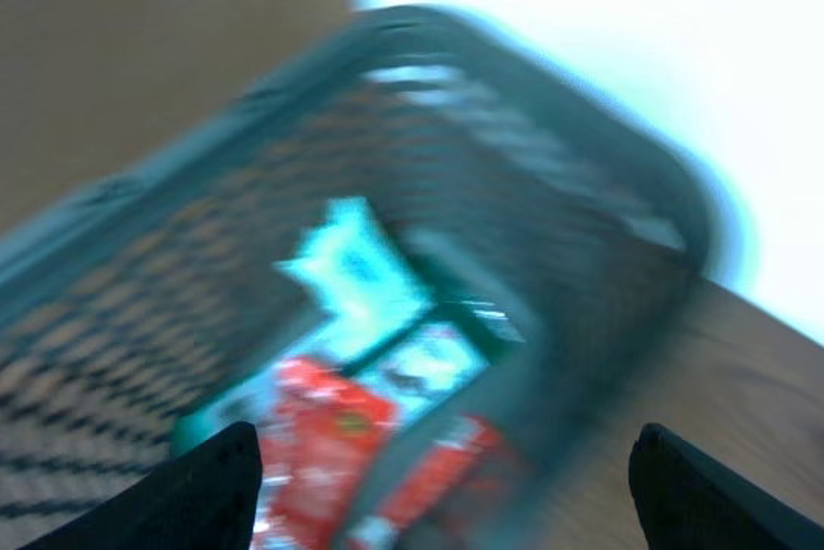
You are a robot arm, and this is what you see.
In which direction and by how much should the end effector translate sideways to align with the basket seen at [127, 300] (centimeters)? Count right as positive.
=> -21.1
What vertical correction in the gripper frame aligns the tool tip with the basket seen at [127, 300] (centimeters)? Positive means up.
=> -8.8
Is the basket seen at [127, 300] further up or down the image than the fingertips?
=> up
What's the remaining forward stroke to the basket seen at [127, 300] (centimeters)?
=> 21.8
